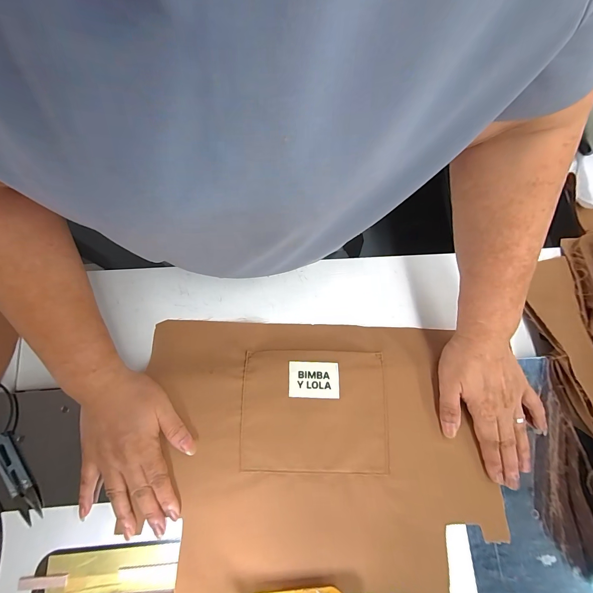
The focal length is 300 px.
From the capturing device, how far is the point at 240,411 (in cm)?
34.1

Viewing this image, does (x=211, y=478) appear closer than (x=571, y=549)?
Yes

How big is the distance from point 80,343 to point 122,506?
17.8 cm

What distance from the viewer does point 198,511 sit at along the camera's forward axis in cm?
30.7

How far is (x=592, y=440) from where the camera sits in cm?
37.4

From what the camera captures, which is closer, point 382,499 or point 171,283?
point 382,499

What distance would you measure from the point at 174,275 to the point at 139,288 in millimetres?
49

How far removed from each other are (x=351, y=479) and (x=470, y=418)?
0.156 meters

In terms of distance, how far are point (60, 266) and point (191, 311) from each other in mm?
153

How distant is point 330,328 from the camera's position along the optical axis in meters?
0.392

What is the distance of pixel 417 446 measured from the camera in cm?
35.1

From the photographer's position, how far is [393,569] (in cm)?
31.7

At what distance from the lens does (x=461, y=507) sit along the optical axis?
1.112ft

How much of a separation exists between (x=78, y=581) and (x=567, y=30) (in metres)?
0.568

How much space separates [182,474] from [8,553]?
0.189 metres

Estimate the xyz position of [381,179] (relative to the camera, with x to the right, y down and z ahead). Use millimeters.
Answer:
(53, -75, 199)

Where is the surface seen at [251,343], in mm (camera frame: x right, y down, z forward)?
(-60, 60, 378)

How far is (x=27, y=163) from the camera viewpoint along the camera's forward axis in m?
0.147

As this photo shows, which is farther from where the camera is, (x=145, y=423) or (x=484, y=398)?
(x=484, y=398)

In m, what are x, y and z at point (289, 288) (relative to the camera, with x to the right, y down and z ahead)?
(-0.013, -0.010, 0.405)

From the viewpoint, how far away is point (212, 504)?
31.0 cm
